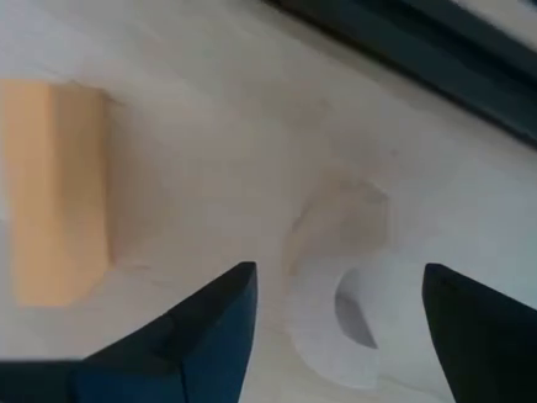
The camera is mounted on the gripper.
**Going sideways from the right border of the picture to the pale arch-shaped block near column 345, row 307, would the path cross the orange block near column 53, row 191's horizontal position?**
no

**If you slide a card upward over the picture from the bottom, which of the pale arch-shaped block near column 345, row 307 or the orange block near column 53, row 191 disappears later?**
the orange block

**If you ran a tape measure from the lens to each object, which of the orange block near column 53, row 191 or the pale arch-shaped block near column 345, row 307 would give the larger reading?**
the pale arch-shaped block

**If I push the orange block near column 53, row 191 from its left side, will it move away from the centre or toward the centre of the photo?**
toward the centre

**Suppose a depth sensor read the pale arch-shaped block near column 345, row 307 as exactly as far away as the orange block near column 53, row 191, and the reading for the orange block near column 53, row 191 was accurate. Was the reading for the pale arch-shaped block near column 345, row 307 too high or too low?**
too low

